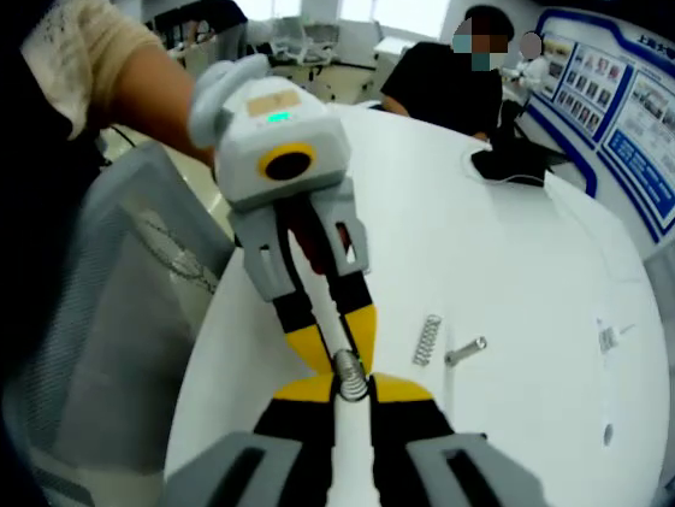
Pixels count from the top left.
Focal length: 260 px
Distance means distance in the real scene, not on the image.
What's the distance between the point at 248,318 and the point at 276,314? Straight line: 2.9 centimetres.
Distance, the point at 211,373 to the point at 385,180? Approximately 35.3 centimetres.
Taking the point at 211,373 as the closer one, how much farther is the point at 409,349? 3.2 centimetres, approximately.
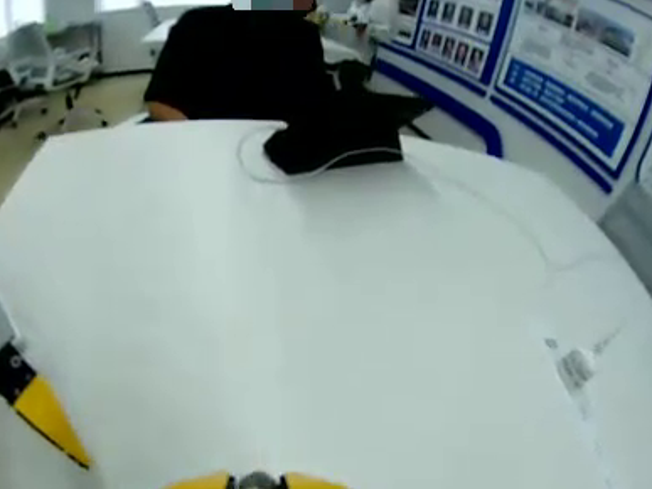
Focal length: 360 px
What's the distance between the point at 128,16 and the point at 477,420? Straight line: 474.2 centimetres.
Distance, the point at 427,123 to the point at 398,317? Approximately 327.4 centimetres.
Taking the point at 398,317 as the closer one, how much farther is the point at 427,123? 289.0 centimetres, approximately.
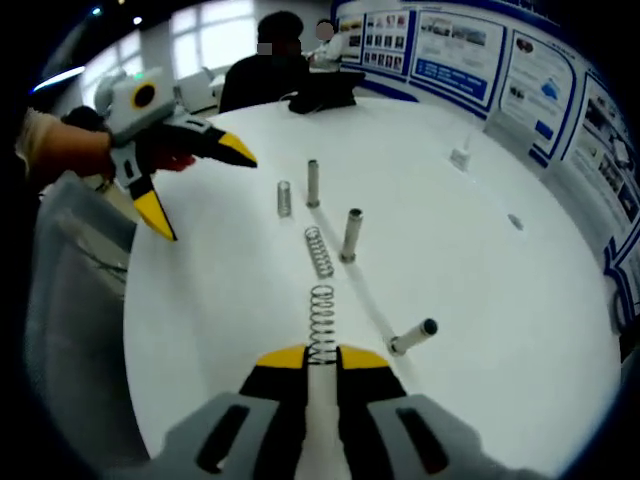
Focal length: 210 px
What's the distance between the point at 290,225 and the point at 332,378? Straight line: 15.8 centimetres.
Distance, the point at 182,309 to the point at 362,255? Approximately 18.4 centimetres.
Taking the point at 332,378 as the closer one, how much farther is the point at 387,245? 7.9 centimetres, approximately.
